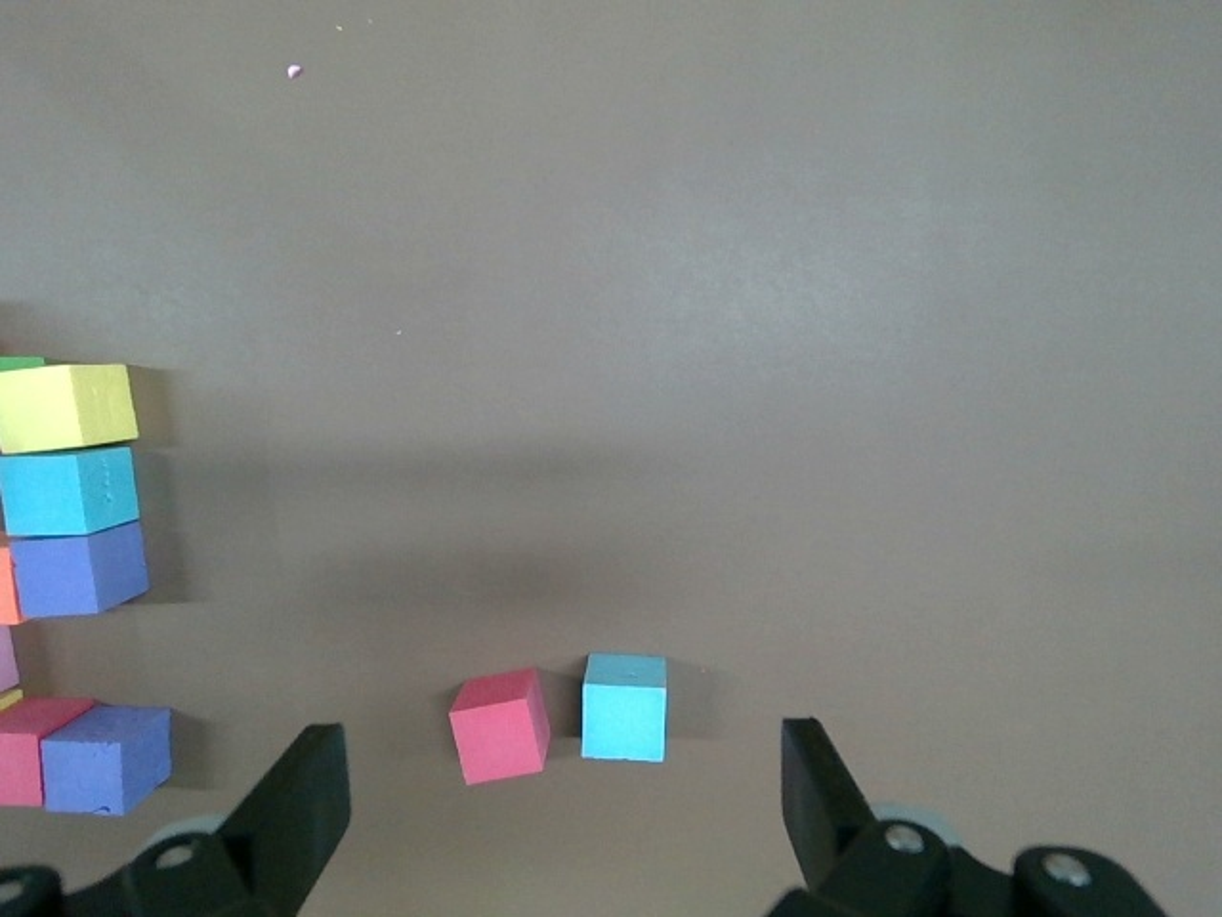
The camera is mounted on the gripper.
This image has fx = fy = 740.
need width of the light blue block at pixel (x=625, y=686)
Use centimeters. 6.0 cm
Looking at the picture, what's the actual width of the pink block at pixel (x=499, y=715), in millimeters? 70 mm
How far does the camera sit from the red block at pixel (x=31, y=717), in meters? 0.582 m
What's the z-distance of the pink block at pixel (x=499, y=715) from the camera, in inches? 21.5 in
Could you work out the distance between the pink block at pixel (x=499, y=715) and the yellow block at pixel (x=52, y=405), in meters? 0.387 m
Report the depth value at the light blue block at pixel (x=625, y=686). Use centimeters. 54.3 cm
